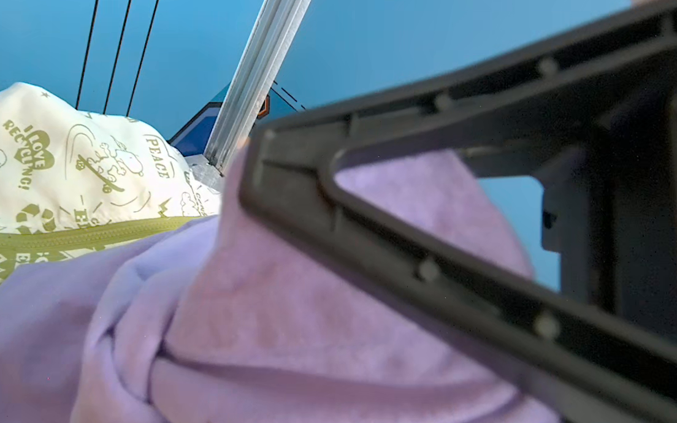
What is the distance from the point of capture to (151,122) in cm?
57.7

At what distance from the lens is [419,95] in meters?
0.07

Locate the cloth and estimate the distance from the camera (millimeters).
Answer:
(237, 332), 72 millimeters

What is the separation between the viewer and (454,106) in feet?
0.23

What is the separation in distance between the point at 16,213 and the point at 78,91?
0.18 m

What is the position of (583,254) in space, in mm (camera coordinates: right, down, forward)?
(42, 7, 75)

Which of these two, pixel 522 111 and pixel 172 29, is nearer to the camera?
pixel 522 111

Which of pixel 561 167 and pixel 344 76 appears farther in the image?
pixel 344 76

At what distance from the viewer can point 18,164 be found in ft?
1.10

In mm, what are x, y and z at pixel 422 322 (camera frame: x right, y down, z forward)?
(12, 15, 61)

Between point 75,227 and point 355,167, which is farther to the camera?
point 75,227

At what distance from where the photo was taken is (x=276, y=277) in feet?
0.23

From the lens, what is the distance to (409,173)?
71mm

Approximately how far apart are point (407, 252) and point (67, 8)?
1.529ft

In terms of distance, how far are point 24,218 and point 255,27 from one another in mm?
422

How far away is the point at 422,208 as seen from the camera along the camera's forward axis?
0.228 feet

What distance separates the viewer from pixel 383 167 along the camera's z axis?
71mm

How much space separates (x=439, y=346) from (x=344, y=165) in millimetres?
31
